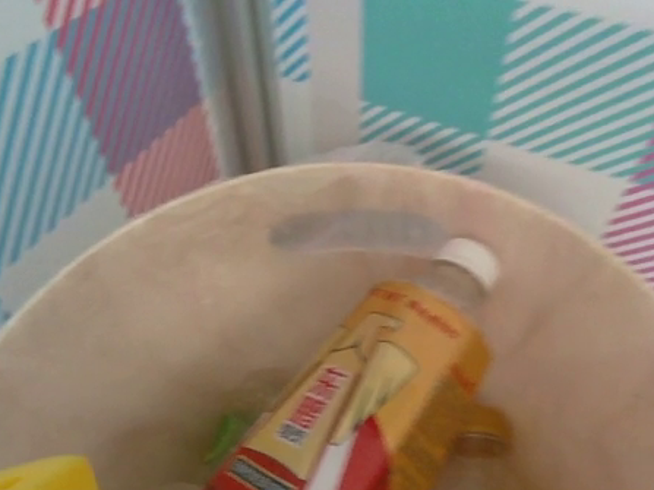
**Question:** Would the bin @ <139, 310> be right of centre in a horizontally flipped copy of this image?
(a) yes (b) no
**Answer:** a

**Question:** Moving sideways at a steady speed, the bin @ <139, 310> would exit the picture slowest by heading which way, left or right?
(a) left (b) right
**Answer:** b

